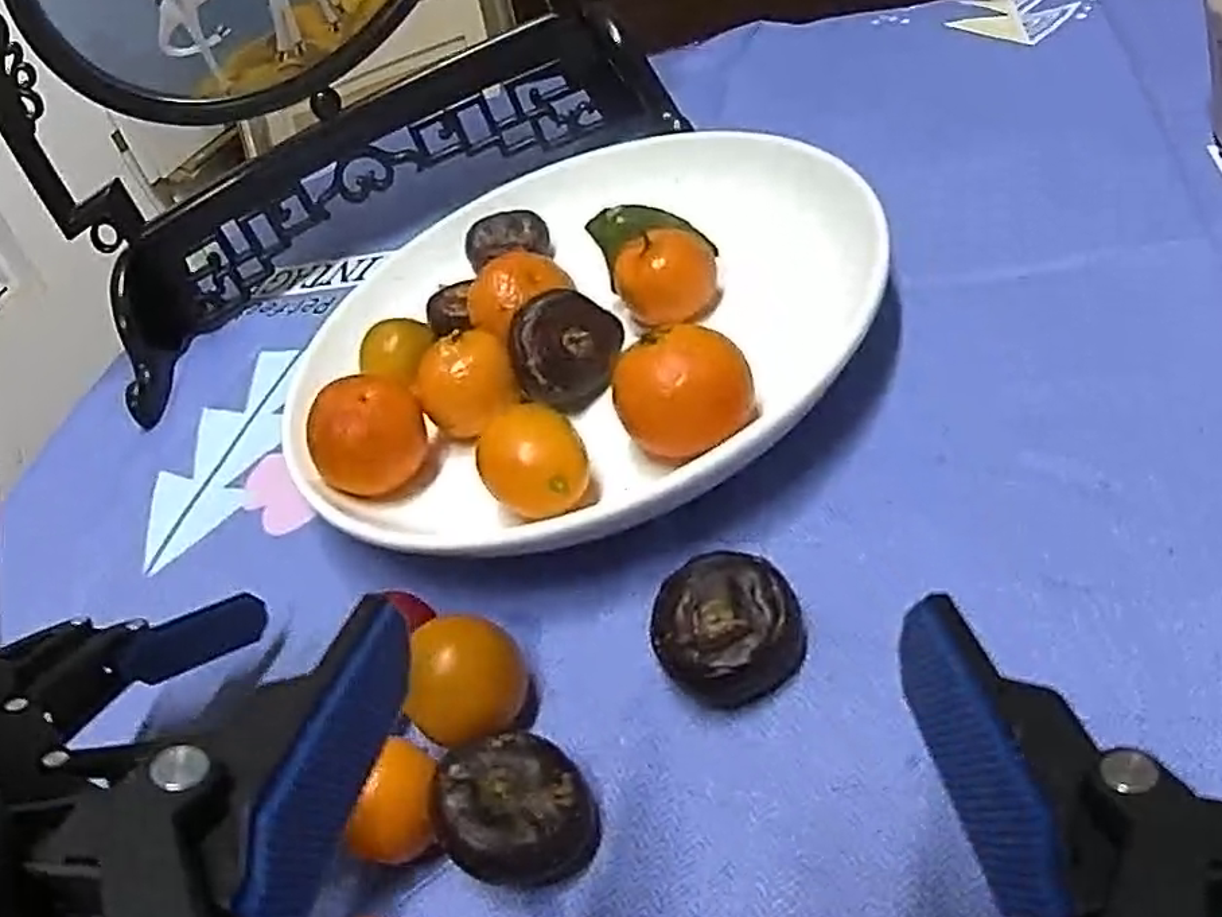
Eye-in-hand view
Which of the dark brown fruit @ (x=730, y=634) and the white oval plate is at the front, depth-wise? the dark brown fruit
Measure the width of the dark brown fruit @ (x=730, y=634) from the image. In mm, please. 39 mm
